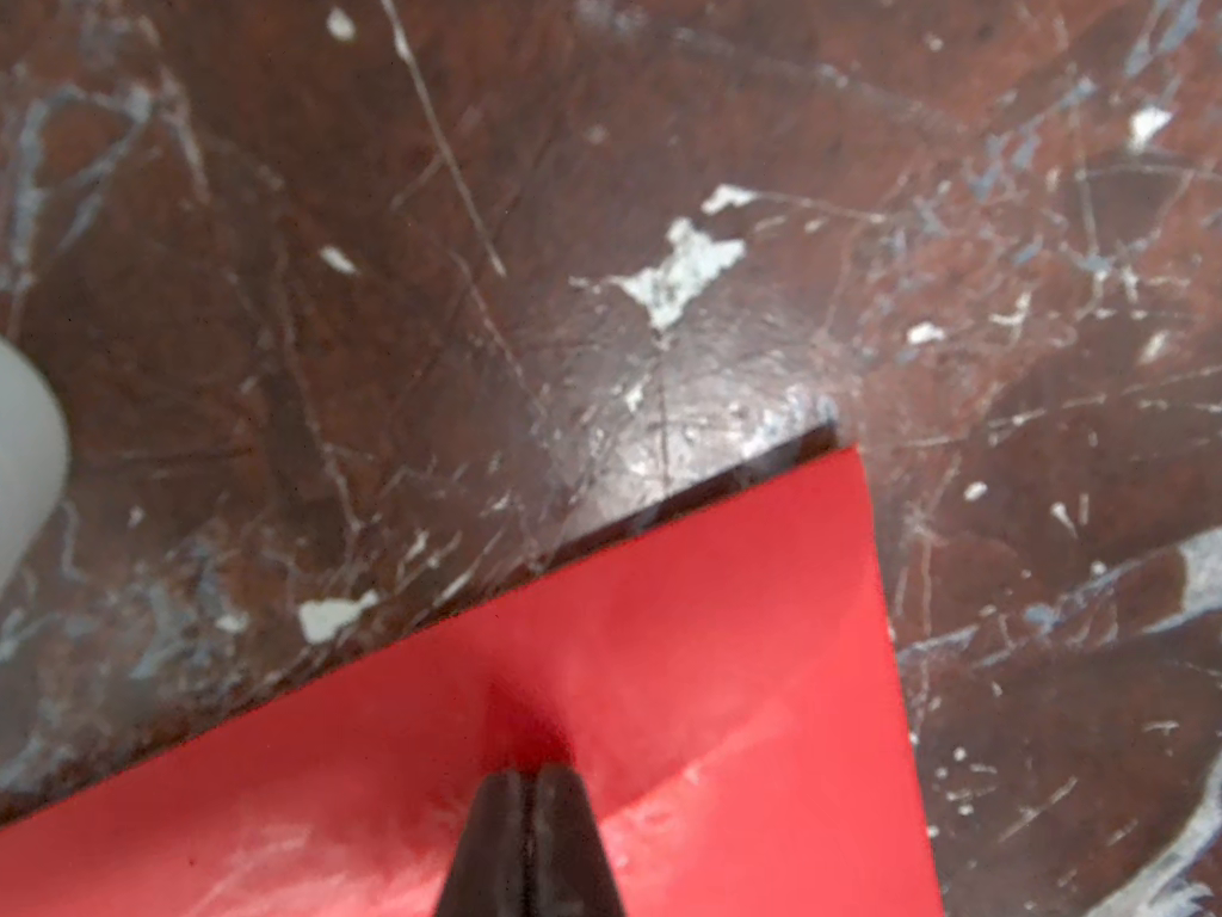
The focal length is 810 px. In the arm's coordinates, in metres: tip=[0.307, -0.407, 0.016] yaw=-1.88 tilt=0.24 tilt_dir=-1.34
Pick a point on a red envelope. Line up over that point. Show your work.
Red envelope: pixel (196, 915)
Where the gripper would land: (524, 785)
Gap right in the image ≈ -0.039 m
Gap up in the image ≈ -0.008 m
Image right, in the arm's axes = (cos(yaw), sin(yaw)) = (cos(-1.88), sin(-1.88)) = (-0.304, -0.953)
Image up, in the arm's axes = (-sin(yaw), cos(yaw)) = (0.953, -0.304)
Move = gap right × image right + gap up × image up = -0.039 × (-0.304, -0.953) + (-0.008) × (0.953, -0.304) = (0.004, 0.040) m
Target = tip + move = (0.307, -0.407) + (0.004, 0.040) = (0.311, -0.367) m
Length of the move = √(0.004² + 0.040²) = 0.040 m
Lined up already (within 0.02 m)? 0.040 ≥ 0.02, so no
